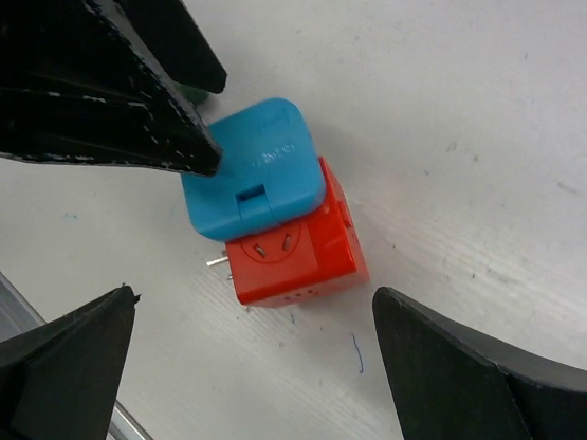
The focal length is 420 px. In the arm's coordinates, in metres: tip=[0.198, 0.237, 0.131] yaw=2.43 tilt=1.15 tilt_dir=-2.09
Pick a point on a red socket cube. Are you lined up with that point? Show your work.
Red socket cube: pixel (296, 256)
Where the gripper would land if it went straight down: (331, 318)
Offset right in the image ≈ 0.003 m
Offset up in the image ≈ 0.024 m
Image right, in the arm's axes = (cos(yaw), sin(yaw)) = (cos(2.43), sin(2.43)) = (-0.757, 0.653)
Image up, in the arm's axes = (-sin(yaw), cos(yaw)) = (-0.653, -0.757)
Move = offset right * image right + offset up * image up = 0.003 * (-0.757, 0.653) + 0.024 * (-0.653, -0.757) = (-0.018, -0.016) m
Goal = tip + move = (0.198, 0.237) + (-0.018, -0.016) = (0.180, 0.221) m
Length of the move = sqrt((-0.018)^2 + (-0.016)^2) = 0.024 m
Lined up (within 0.02 m)? 0.024 >= 0.02, so no
